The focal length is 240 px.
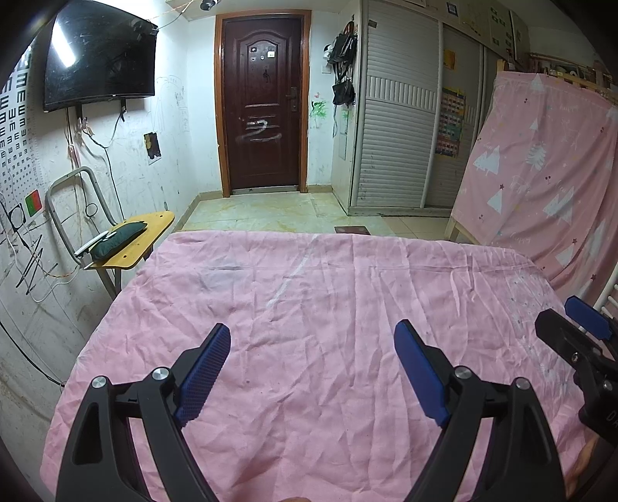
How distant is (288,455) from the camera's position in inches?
4.22

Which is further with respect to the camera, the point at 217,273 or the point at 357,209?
the point at 357,209

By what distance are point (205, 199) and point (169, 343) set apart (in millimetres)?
2545

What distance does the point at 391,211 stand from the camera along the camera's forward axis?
2.096 m

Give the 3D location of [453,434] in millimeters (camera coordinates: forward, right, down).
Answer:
(44, 39, 47)

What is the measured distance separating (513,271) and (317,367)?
307 mm

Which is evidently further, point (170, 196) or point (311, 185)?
point (311, 185)

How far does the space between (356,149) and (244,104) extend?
1.234 meters

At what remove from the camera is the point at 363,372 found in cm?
15.7

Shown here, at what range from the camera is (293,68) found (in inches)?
68.98

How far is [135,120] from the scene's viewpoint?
37.38 inches

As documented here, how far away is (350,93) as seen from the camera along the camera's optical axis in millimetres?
1438

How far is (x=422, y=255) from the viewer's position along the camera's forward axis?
0.267 metres

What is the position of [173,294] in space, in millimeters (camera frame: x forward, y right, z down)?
(208, -138, 31)

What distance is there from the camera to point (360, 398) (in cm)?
14.1

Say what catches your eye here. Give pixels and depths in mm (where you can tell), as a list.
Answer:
- wrinkled pink sheet (316, 309): 206 mm
- yellow-seated chair (135, 243): 644 mm
- pink curtain (541, 174)
- brown door (262, 100): 1922 mm

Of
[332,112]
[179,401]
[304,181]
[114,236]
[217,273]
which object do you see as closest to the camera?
[179,401]

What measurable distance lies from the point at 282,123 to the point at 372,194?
3.827 ft
